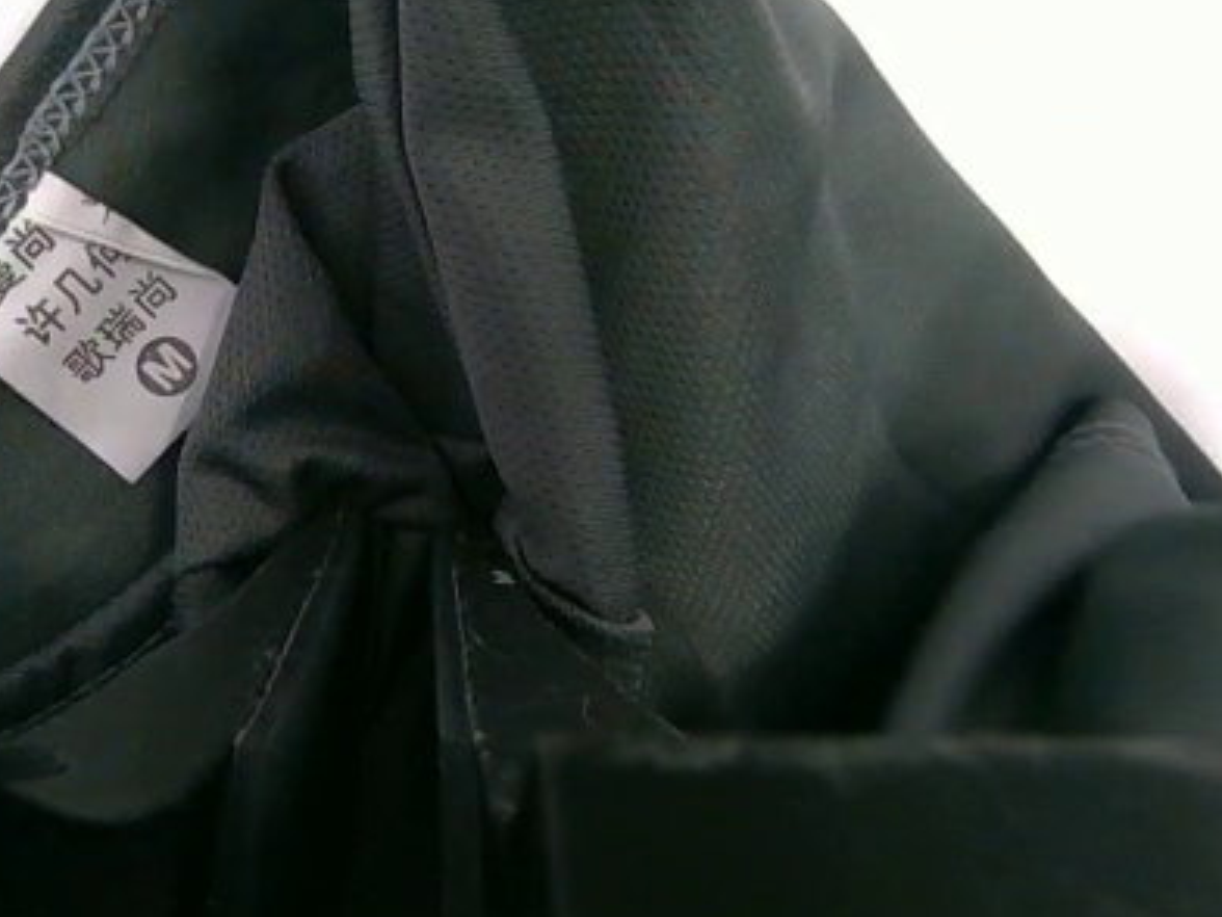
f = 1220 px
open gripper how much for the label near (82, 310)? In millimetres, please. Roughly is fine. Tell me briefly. I'd put it at 27 millimetres.
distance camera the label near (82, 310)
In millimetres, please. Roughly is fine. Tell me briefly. I'd estimate 133 millimetres.
